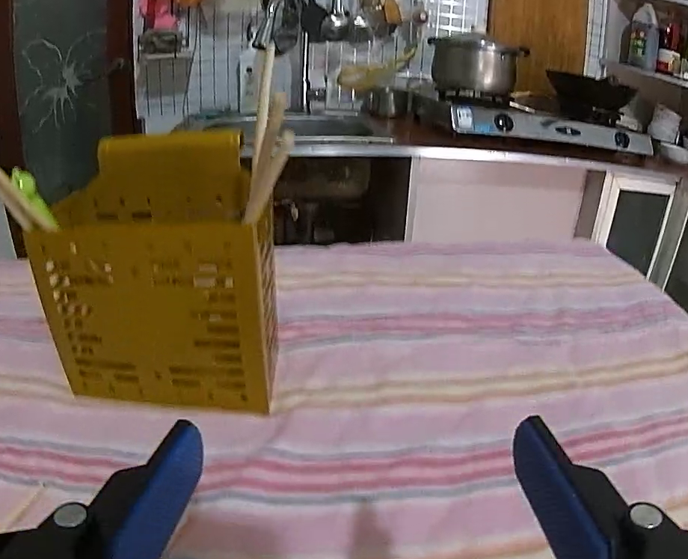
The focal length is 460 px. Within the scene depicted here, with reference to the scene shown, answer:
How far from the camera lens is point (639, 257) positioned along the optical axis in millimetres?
1290

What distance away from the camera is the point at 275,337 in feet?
1.086

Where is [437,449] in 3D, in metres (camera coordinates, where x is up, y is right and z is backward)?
(-0.102, 0.056, -0.260)

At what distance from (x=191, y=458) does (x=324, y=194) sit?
106.5 centimetres

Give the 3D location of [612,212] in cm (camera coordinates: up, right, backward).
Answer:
(20.2, 78.5, -118.3)

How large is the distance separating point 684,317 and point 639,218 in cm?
104.7

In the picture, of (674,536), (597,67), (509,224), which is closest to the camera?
(674,536)

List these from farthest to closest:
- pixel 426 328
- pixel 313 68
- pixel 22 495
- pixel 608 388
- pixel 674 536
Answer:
pixel 313 68, pixel 426 328, pixel 608 388, pixel 22 495, pixel 674 536

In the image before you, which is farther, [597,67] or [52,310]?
[597,67]

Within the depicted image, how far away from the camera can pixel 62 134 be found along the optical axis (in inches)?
55.46

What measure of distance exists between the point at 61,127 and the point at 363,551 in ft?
5.686

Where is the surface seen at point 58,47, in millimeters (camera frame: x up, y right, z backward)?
(828, -1011, -1250)

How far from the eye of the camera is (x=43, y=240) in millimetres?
233

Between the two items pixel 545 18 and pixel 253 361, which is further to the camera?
pixel 545 18

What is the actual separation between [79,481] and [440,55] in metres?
1.276

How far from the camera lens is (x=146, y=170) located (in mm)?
293

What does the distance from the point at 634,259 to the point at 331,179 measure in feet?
3.301

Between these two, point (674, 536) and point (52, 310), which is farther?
point (52, 310)

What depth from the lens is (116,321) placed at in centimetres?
26.0

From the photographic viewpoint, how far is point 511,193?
1164 mm

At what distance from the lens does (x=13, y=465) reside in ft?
0.729

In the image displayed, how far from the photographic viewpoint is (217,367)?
27.5 centimetres

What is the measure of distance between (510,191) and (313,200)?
0.520 metres
